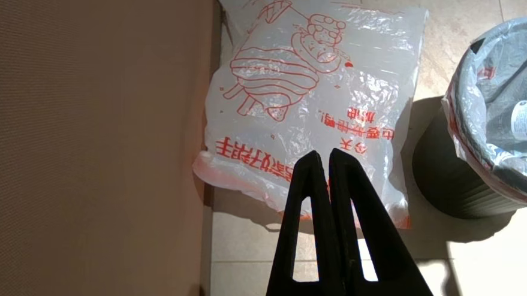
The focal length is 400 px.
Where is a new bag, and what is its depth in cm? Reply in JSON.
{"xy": [309, 91], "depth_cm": 68.5}
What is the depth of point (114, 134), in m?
0.337
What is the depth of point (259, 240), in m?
0.757
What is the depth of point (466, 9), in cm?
93.5
